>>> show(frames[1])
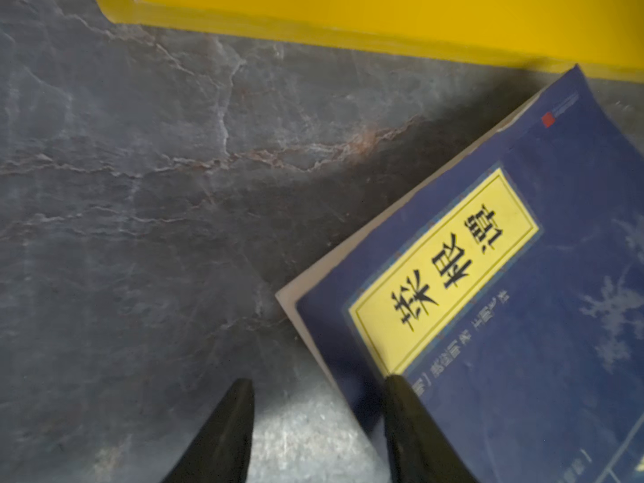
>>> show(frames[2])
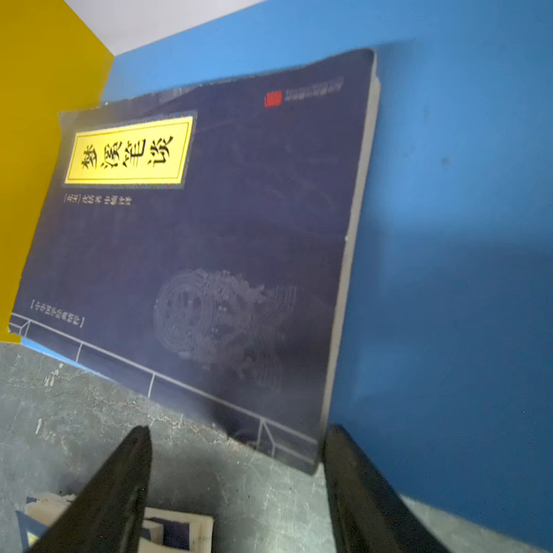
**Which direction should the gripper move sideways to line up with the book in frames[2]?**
left

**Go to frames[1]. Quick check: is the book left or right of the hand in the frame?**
right

